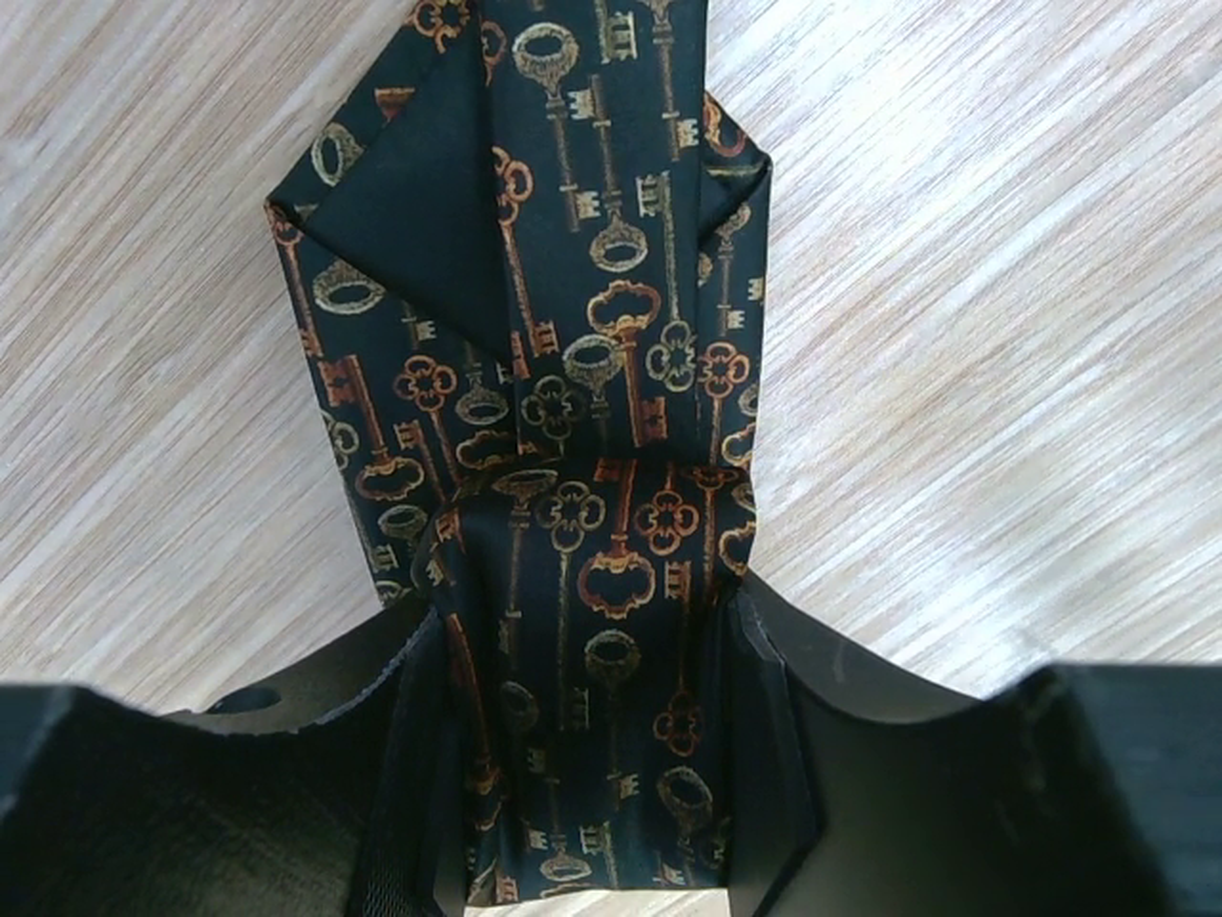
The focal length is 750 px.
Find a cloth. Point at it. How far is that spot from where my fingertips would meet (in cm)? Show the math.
Where the fingertips would meet: pixel (595, 554), depth ≈ 14.9 cm
Cloth: pixel (520, 230), depth ≈ 11.3 cm
Forward = object depth - fingertip depth = 11.3 - 14.9 = -3.6 cm
Right of the fingertips ≈ -1.1 cm
Down from the fingertips ≈ -5.3 cm
Total distance = √(forward² + right² + down²) = √((-3.6)² + (-1.1)² + (-5.3)²) = 6.5 cm
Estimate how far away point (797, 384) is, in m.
0.14
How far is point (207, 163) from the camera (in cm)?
11.8
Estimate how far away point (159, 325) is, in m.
0.13
